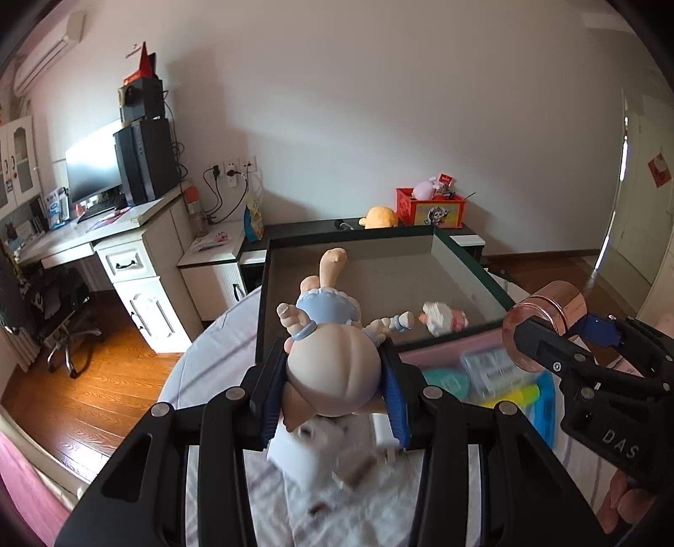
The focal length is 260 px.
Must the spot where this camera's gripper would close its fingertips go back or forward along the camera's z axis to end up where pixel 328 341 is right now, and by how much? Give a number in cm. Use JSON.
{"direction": "back", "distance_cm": 3.5}

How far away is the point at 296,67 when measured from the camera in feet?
3.066

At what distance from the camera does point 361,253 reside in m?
0.422

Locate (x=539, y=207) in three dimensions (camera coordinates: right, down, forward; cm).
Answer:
(159.1, -52.8, 144.8)

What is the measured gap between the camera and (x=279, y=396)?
0.284ft

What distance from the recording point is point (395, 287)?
0.368 meters

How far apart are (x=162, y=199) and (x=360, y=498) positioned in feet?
3.824

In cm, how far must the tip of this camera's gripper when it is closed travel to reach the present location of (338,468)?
11.3

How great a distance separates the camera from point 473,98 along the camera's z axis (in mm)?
1050

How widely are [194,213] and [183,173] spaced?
0.839 ft

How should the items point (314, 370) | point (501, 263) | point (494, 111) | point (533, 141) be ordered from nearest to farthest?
1. point (314, 370)
2. point (494, 111)
3. point (533, 141)
4. point (501, 263)

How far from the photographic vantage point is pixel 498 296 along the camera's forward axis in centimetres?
26.8

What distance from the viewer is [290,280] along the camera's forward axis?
385mm

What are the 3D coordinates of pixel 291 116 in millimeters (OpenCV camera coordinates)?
(-188, -779, 1076)

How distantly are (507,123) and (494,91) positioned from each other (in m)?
0.224

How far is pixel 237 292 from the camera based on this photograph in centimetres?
113.7

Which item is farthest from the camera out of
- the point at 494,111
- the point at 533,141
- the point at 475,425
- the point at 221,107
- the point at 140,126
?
the point at 533,141

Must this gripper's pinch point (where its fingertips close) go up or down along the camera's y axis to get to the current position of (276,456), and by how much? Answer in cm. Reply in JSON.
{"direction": "down", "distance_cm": 10.2}

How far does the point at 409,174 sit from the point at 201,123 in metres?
1.133

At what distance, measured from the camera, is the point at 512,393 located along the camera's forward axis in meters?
0.187

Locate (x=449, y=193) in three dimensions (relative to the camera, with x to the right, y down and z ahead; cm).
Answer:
(65.0, -45.4, 125.9)

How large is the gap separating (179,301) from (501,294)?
1.180m

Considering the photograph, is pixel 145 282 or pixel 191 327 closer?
pixel 145 282

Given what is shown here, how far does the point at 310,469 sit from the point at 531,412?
22.5 centimetres

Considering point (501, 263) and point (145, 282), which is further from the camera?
point (501, 263)

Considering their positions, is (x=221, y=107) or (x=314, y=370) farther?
(x=221, y=107)

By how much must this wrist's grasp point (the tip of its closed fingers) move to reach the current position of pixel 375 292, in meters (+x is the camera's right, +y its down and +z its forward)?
(0.063, -0.013, 0.228)
